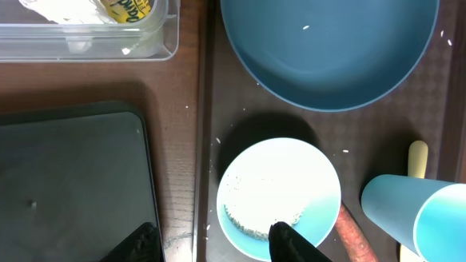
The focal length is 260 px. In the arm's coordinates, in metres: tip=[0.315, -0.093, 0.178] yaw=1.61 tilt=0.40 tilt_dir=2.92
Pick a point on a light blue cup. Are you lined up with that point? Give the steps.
Light blue cup: at (415, 207)
Where the gripper would land: (192, 162)
Gap right in the picture: about 0.185 m
Gap up in the picture: about -0.027 m
Picture right, in the arm's axes = (cos(yaw), sin(yaw)) = (cos(1.61), sin(1.61)) = (-0.039, 0.999)
Picture up, in the arm's axes = (-sin(yaw), cos(yaw)) = (-0.999, -0.039)
Move = gap right * picture right + gap up * picture up = 0.185 * (-0.039, 0.999) + (-0.027) * (-0.999, -0.039) = (0.020, 0.186) m
Target = tip + move = (0.315, -0.093) + (0.020, 0.186) = (0.335, 0.093) m
Length of the move = sqrt(0.020^2 + 0.186^2) = 0.187 m
Lined up (within 0.02 m)? 0.187 >= 0.02, so no
